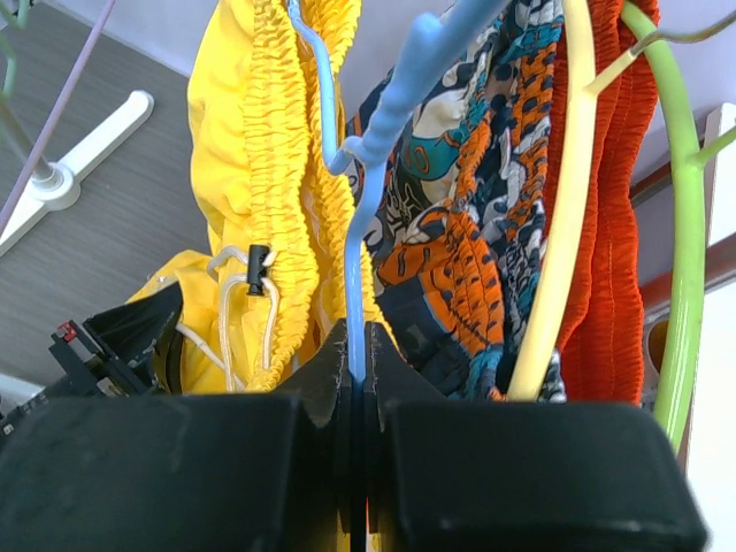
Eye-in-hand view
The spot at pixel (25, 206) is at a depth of 55.6 centimeters.
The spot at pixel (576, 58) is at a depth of 18.2 centimeters.
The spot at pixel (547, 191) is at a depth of 21.9 centimeters.
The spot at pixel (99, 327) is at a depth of 32.2 centimeters.
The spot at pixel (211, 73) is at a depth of 23.1 centimeters.
